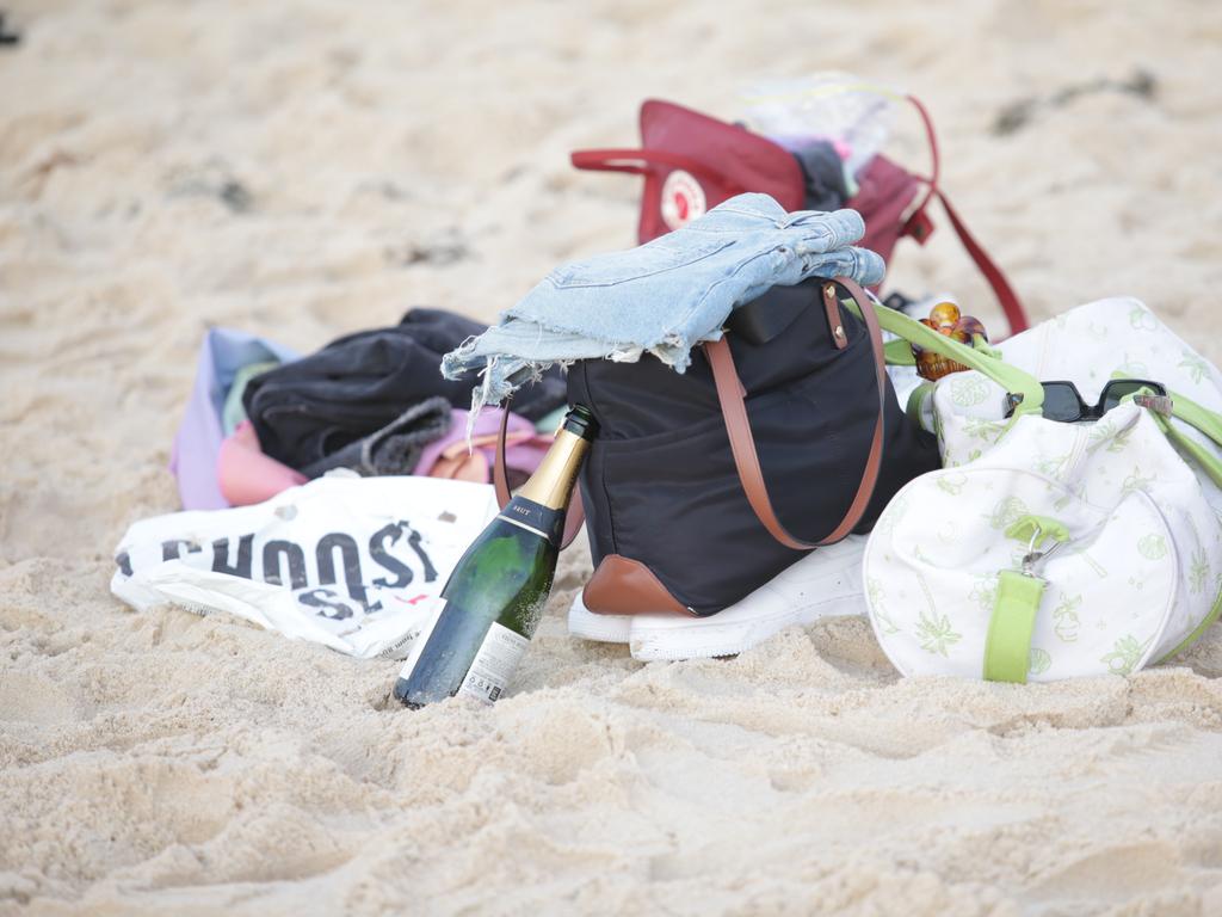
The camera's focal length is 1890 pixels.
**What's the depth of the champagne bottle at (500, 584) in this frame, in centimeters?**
161.3

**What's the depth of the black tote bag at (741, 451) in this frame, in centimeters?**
155.9

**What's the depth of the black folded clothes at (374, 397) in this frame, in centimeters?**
198.8

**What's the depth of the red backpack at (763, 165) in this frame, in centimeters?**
206.8

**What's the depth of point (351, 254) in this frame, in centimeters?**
262.4

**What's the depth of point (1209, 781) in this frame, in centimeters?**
140.2

